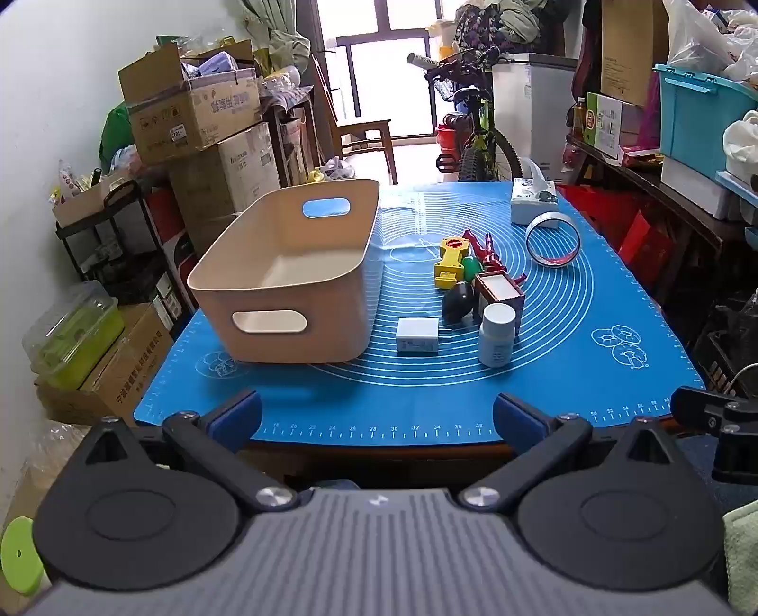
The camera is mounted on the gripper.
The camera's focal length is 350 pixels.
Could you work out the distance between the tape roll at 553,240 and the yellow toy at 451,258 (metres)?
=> Roughly 0.210 metres.
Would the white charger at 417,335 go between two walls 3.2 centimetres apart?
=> No.
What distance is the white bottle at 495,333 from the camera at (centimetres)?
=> Roughly 32.8 centimetres.
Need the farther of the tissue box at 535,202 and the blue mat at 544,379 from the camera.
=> The tissue box.
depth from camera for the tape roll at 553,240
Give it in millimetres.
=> Roughly 549 millimetres.
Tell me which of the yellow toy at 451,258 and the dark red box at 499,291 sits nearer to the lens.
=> The dark red box.
